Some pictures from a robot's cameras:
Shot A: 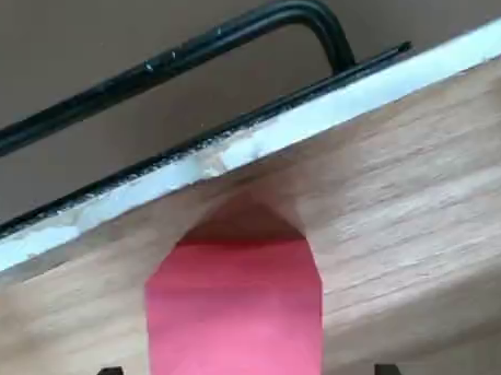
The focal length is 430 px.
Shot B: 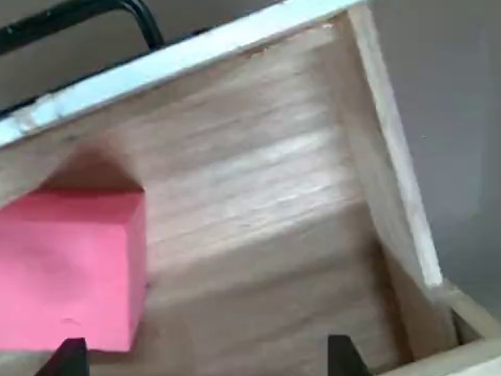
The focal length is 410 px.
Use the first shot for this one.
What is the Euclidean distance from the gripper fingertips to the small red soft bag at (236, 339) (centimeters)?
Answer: Looks like 2.2 cm.
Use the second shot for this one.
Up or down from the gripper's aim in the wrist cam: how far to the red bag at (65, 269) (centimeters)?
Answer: Approximately 2.4 cm up.
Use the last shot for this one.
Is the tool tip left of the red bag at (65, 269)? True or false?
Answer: False
